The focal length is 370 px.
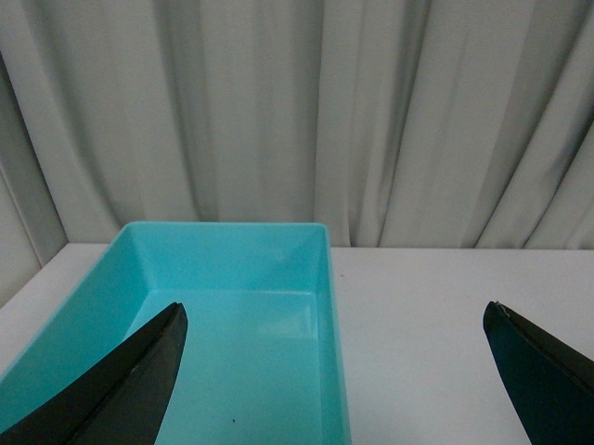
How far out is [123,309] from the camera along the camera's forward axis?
0.425m

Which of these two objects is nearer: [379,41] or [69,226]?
[379,41]

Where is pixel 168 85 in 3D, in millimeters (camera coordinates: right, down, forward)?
(-151, -168, 434)

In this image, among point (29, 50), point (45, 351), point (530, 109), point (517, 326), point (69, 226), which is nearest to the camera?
point (517, 326)

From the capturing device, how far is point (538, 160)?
0.505 metres

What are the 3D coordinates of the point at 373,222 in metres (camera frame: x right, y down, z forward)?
(0.117, -0.007, 0.563)

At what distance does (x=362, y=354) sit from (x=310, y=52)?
35.1 centimetres

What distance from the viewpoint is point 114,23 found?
1.312 ft

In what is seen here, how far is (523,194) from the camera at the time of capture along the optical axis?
538mm

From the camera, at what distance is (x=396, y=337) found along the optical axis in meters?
0.431

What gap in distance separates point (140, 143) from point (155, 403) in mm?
450

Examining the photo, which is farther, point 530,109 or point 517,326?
point 530,109

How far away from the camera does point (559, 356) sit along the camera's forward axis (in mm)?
77

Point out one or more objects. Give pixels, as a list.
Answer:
- teal bin (227, 227)

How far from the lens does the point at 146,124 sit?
0.459 m

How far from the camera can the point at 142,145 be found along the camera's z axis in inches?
18.68

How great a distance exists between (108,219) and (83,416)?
56.0cm

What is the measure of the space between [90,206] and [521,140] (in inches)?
24.43
